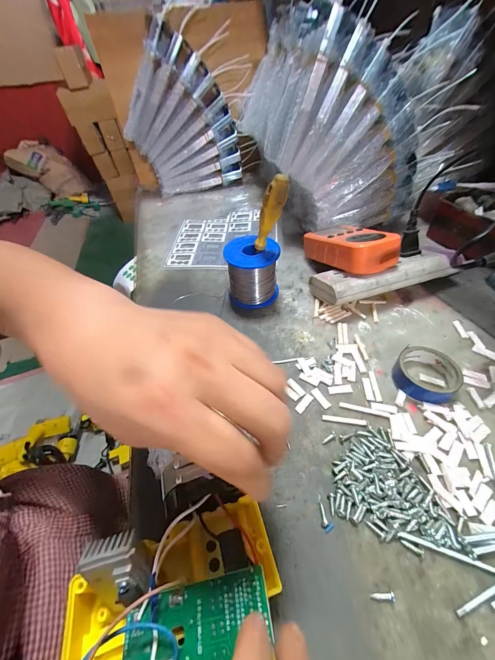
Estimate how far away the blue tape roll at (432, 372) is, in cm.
25.2
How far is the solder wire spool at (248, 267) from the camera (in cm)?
33.5
